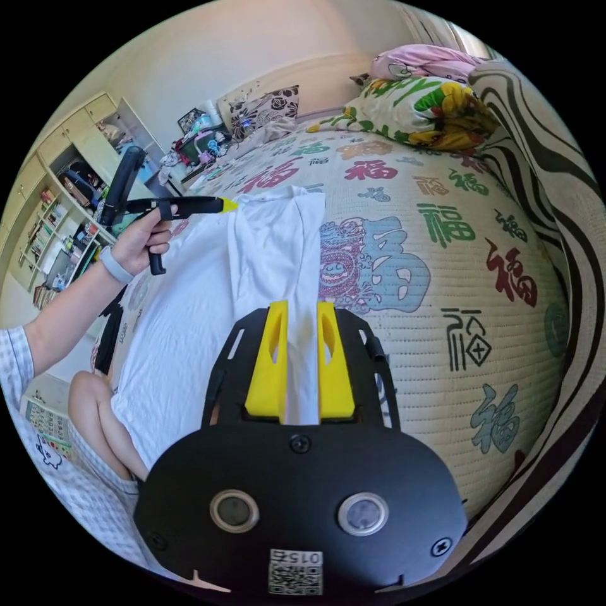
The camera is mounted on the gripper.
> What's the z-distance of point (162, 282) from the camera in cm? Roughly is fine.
41 cm
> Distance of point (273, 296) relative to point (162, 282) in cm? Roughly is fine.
40 cm
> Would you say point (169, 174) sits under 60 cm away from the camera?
no
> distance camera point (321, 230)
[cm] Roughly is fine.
28 cm
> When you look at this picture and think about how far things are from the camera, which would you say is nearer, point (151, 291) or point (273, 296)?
point (273, 296)
